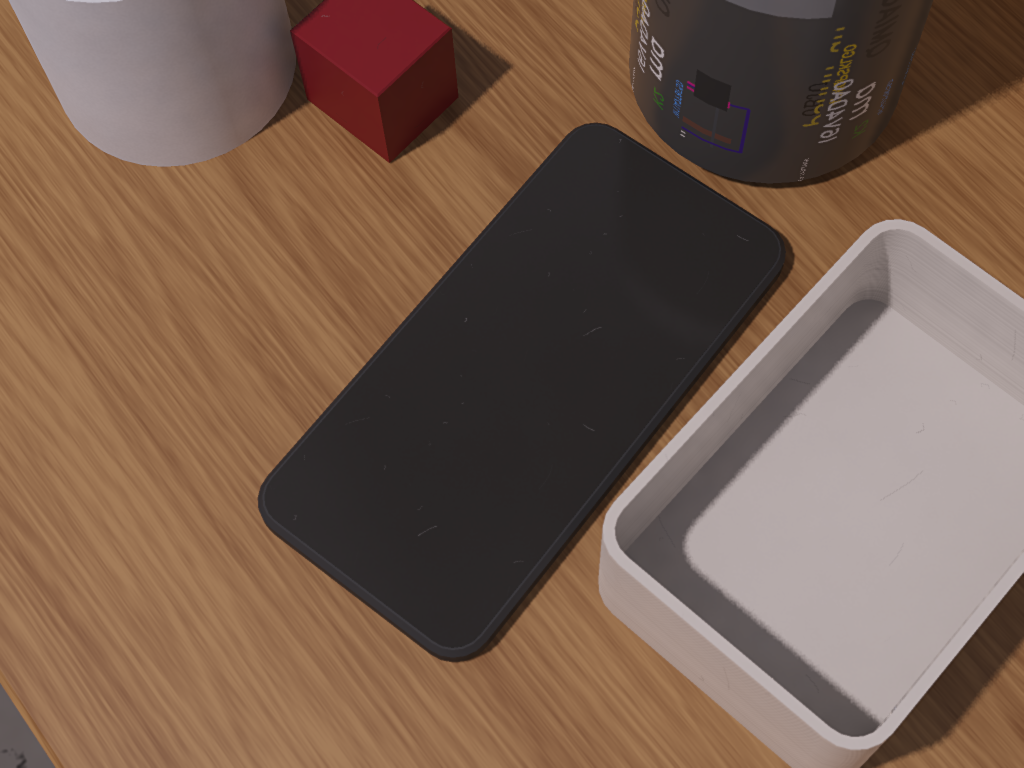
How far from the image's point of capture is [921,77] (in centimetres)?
46.6

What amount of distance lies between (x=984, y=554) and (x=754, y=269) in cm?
9.5

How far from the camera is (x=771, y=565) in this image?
406 mm

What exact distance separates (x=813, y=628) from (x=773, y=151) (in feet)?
0.416

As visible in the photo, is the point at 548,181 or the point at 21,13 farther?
the point at 548,181

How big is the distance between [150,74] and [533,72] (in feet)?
0.370

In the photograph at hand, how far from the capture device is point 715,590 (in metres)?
0.404

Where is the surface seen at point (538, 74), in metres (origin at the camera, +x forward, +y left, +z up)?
(0.470, -0.008, 0.090)

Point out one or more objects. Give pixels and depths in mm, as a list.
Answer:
- block [377, 68]: 431 mm

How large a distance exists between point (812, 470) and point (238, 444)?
150 millimetres

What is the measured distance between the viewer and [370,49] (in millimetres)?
433

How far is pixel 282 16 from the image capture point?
17.74 inches

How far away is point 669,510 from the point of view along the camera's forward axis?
1.352 ft

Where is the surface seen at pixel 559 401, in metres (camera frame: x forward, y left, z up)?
(0.419, -0.012, -0.005)

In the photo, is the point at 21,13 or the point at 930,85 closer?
the point at 21,13

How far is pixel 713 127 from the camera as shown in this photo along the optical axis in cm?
42.9

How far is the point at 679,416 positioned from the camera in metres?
0.426
